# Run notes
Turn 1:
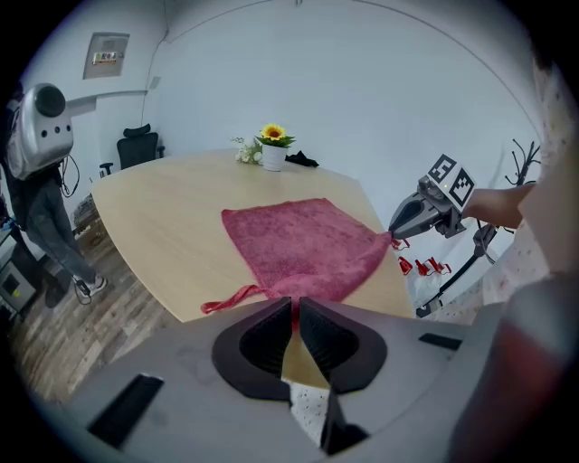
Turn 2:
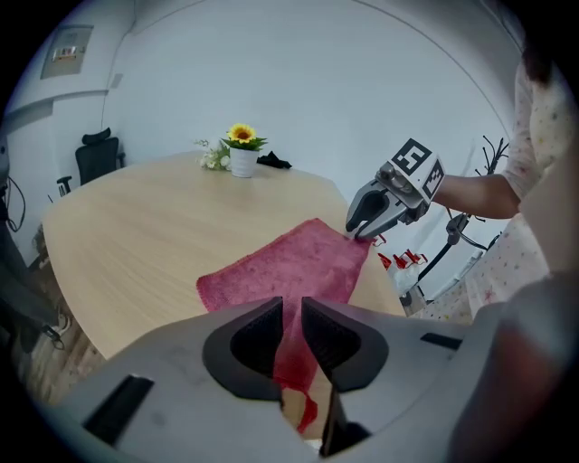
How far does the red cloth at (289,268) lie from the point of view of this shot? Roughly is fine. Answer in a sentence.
Along the camera's viewing axis, the red cloth at (289,268) is 185 millimeters out.
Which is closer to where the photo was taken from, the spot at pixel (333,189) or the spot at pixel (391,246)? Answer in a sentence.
Checking the spot at pixel (333,189) against the spot at pixel (391,246), the one with less depth is the spot at pixel (333,189).
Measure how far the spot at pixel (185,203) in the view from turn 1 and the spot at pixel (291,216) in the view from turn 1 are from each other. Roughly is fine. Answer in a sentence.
In the real scene, the spot at pixel (185,203) in the view from turn 1 and the spot at pixel (291,216) in the view from turn 1 are separated by 212 millimeters, point to point.
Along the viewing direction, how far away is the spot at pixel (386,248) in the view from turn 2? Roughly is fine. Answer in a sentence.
The spot at pixel (386,248) in the view from turn 2 sits 1000 millimeters from the camera.
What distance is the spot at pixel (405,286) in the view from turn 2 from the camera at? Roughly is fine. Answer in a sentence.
In camera coordinates, the spot at pixel (405,286) in the view from turn 2 has a depth of 805 millimeters.
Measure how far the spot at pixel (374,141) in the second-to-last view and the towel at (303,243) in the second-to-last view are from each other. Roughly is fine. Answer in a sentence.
In the real scene, the spot at pixel (374,141) in the second-to-last view and the towel at (303,243) in the second-to-last view are separated by 905 millimeters, point to point.
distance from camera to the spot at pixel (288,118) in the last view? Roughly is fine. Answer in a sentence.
Relative to the camera, the spot at pixel (288,118) in the last view sits at a depth of 690 millimeters.
